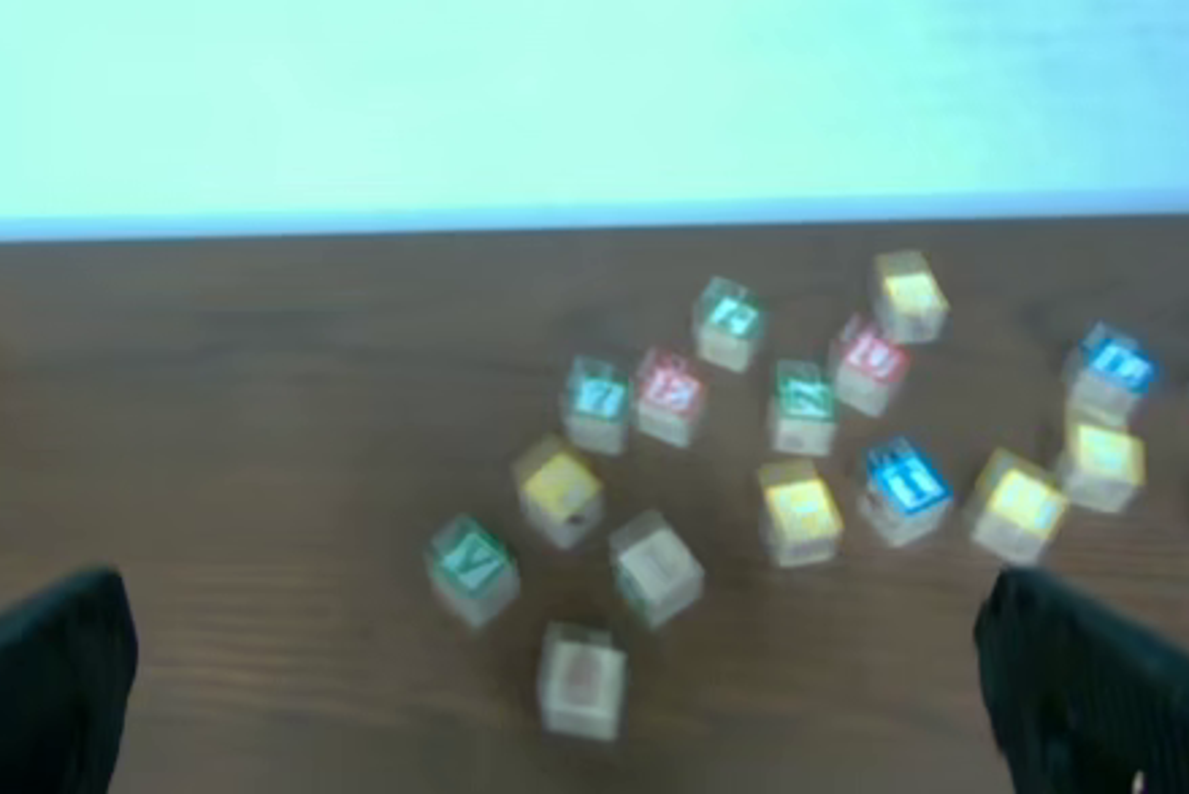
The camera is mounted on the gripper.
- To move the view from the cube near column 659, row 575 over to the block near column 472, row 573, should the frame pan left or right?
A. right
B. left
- B
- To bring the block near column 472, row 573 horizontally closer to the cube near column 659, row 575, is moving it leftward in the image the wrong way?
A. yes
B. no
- A
